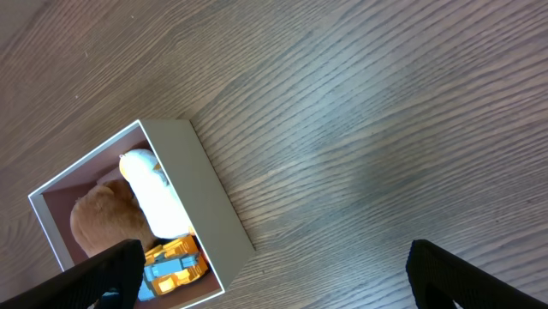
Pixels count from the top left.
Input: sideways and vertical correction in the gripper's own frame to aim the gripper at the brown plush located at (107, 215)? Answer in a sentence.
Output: In the gripper frame, pointing the fingers straight at the brown plush located at (107, 215) calls for a shift of 19.9 cm to the left and 13.5 cm down.
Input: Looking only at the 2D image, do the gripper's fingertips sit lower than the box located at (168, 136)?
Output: Yes.
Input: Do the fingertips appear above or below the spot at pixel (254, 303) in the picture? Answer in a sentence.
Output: The fingertips appear above the spot at pixel (254, 303) in the picture.
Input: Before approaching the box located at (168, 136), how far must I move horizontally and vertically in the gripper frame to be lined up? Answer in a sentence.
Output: In the tool frame, pointing the fingers straight at the box located at (168, 136) calls for a shift of 11.5 cm to the left and 3.9 cm down.
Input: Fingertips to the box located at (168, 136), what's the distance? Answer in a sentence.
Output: The straight-line distance between the gripper tips and the box located at (168, 136) is 24.6 cm.
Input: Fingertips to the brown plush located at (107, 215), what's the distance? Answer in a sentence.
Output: The straight-line distance between the gripper tips and the brown plush located at (107, 215) is 31.1 cm.
